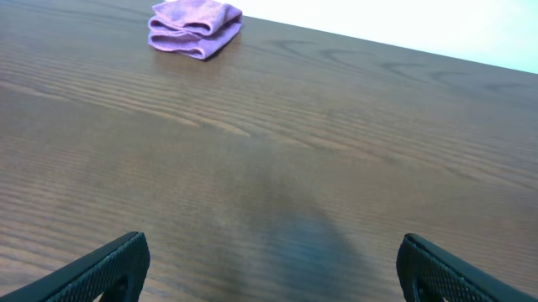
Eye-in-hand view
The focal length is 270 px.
Operator: What is the lateral distance, with direction, from the gripper tips to the purple cloth at (193, 25) (cm)? Roughly is fine. Spell it out.
Robot: twelve centimetres left
Operator: How far must the jaws travel forward to reach the level of the purple cloth at (193, 25) (cm)? Roughly is fine. Spell it out.
Robot: thirty-eight centimetres
